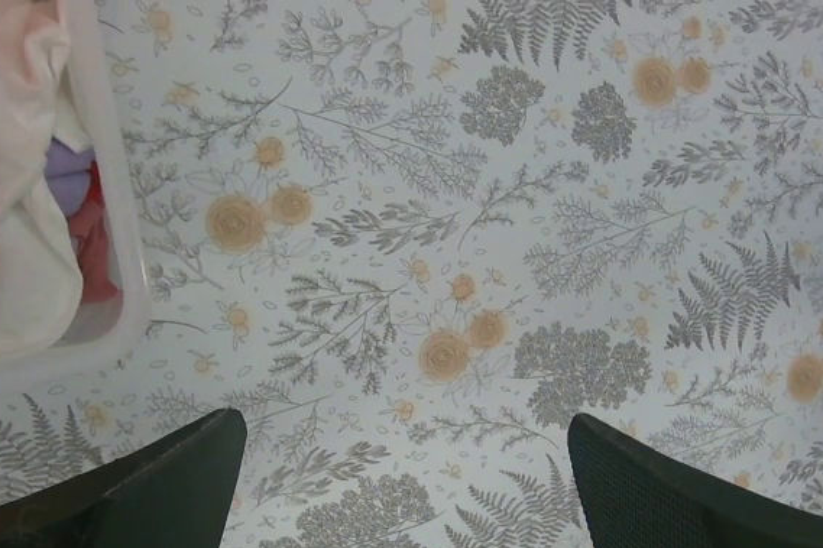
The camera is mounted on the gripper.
1. Is the separation between the white t-shirt located at (20, 245) and the tool tip below 40 cm?
Yes
2. Which way, and how far, should the hand shift sideways to be centered on the white bin located at (117, 239) in cm?
14.5 left
3. Please estimate how far the white bin located at (117, 239) lies ahead of the gripper tips along its pointing axis. (in cm) Just the number.
14.3
